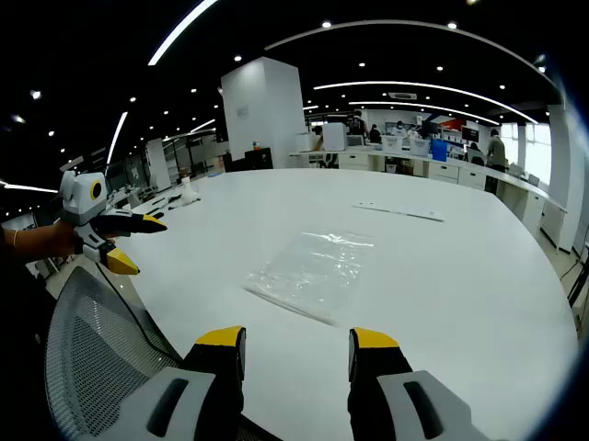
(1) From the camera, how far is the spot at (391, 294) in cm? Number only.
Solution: 26.4
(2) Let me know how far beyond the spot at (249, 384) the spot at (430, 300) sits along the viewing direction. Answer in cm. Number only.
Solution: 6.9
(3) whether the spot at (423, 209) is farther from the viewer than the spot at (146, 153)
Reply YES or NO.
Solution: NO
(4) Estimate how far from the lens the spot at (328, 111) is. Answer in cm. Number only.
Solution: 521.8
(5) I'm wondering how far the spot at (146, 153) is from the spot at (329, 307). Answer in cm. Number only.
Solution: 668.3
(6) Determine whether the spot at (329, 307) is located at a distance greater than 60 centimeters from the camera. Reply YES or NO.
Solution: NO
